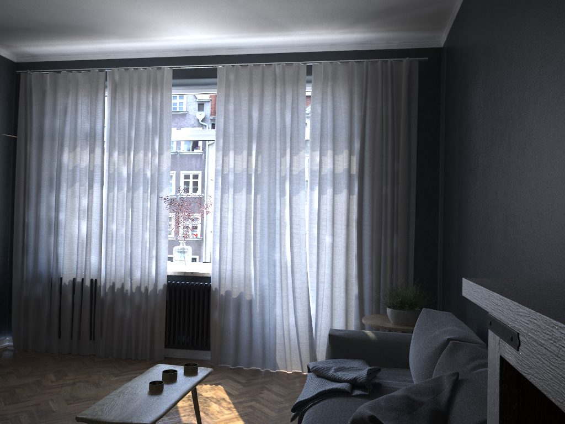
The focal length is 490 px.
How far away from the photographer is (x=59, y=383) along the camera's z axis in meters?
3.88

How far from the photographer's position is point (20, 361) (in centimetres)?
449

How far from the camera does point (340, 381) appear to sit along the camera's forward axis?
8.93ft

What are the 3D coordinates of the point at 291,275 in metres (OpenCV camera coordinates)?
(0.08, 0.49, 4.35)

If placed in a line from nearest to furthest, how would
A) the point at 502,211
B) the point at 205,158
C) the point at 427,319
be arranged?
1. the point at 502,211
2. the point at 427,319
3. the point at 205,158

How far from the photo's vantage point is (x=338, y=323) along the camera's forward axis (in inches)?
170

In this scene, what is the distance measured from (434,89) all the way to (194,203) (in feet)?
8.38

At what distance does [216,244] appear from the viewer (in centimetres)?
453

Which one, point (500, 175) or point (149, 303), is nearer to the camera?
point (500, 175)

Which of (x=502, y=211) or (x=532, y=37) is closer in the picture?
(x=532, y=37)

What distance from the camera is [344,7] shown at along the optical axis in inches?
150

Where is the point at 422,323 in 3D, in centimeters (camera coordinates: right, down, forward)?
(81, 60, 283)

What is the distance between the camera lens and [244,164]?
4524mm

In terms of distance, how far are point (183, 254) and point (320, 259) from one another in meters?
1.37

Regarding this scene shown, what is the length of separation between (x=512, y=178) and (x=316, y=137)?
2337 mm

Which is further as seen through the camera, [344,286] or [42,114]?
[42,114]

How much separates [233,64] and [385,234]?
209cm

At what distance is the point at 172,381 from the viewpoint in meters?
2.28

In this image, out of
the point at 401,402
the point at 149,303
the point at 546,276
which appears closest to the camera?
the point at 401,402

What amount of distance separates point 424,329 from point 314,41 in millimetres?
2914

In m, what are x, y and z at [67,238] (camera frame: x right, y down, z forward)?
(-2.10, 0.18, 4.77)

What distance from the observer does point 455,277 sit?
361 centimetres

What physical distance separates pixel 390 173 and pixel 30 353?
12.6 ft
